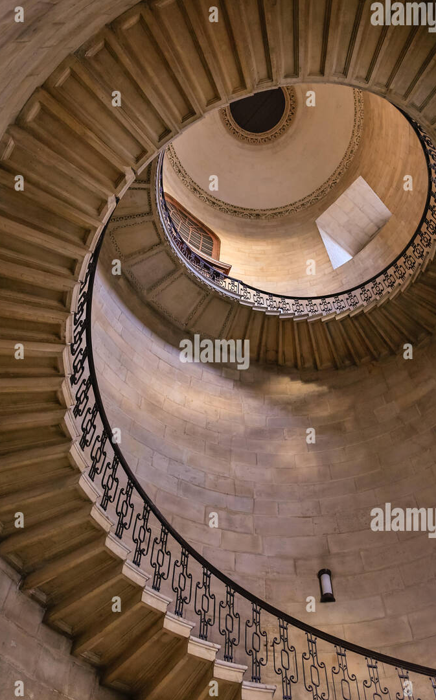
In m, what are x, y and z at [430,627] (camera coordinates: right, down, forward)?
(2.48, 3.23, 6.78)

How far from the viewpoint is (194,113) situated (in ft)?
20.7

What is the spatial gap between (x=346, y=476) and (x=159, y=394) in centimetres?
320

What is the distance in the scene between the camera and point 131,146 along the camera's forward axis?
236 inches

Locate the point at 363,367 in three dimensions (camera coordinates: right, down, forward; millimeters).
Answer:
(2625, 317, 10718)

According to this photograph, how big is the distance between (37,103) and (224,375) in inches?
248

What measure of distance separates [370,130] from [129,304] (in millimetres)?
7987

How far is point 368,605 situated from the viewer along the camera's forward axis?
729cm

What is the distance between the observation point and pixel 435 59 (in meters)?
6.63

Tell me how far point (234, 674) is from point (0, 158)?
16.2ft

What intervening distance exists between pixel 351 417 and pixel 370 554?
265 centimetres

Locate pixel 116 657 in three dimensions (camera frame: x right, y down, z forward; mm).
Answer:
(-957, 2893, 5437)

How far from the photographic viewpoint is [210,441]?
940 centimetres

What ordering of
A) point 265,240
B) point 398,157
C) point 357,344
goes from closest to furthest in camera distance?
point 357,344 → point 398,157 → point 265,240

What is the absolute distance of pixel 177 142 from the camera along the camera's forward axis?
16.5 metres

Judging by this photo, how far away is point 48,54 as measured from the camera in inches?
200

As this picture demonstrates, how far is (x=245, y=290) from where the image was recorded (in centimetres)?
1185

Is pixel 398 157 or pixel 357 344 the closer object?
pixel 357 344

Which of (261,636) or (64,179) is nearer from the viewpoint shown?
(64,179)

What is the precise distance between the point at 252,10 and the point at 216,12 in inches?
14.7

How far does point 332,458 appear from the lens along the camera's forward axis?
941 cm

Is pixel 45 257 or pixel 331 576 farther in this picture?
pixel 331 576

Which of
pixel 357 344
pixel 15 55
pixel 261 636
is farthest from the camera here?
pixel 357 344
